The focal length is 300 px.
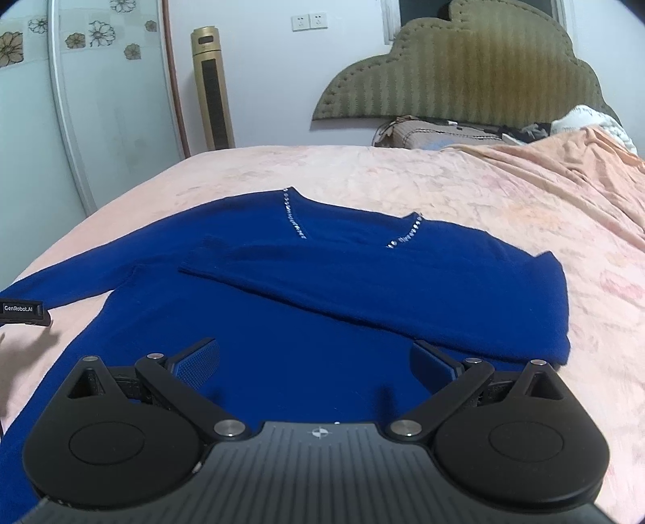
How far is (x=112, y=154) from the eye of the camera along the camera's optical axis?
0.924m

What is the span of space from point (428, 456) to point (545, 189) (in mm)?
593

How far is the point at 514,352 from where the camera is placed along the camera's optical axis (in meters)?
0.187

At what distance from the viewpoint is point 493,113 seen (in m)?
1.222

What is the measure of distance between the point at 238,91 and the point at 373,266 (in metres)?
1.433

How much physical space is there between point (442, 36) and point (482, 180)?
1129 mm

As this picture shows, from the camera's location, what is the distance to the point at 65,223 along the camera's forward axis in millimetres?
747

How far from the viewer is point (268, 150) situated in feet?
2.414

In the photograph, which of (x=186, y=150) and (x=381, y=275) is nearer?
(x=381, y=275)

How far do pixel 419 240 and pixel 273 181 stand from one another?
0.305 meters

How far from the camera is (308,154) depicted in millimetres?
663

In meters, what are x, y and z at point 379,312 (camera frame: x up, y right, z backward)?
(-0.034, 0.048, -0.237)

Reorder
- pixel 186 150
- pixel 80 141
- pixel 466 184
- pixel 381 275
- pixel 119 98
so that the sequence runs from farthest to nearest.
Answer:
pixel 186 150 → pixel 119 98 → pixel 80 141 → pixel 466 184 → pixel 381 275

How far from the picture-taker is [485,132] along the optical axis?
1.132 m

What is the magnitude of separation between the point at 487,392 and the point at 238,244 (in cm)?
30.4

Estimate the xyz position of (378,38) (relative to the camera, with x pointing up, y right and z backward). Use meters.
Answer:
(1.120, 0.281, -1.110)

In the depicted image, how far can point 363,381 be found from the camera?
0.636 ft

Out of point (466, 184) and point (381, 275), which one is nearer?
point (381, 275)

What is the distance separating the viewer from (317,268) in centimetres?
29.1

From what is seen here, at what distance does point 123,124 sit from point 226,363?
1.269 m

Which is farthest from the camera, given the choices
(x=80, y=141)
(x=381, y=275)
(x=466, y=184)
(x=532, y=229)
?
(x=80, y=141)

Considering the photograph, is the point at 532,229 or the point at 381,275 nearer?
the point at 381,275

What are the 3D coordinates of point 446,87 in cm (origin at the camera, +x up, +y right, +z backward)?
(89.7, 61.9, -117.8)
